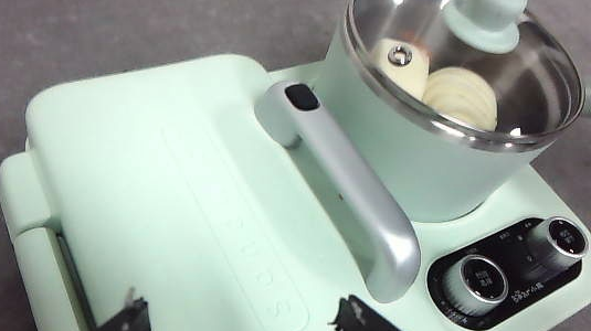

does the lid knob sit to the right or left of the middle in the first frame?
right

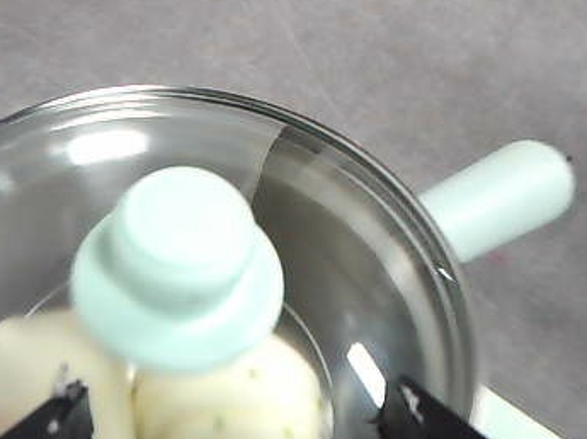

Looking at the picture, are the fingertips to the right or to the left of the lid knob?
right

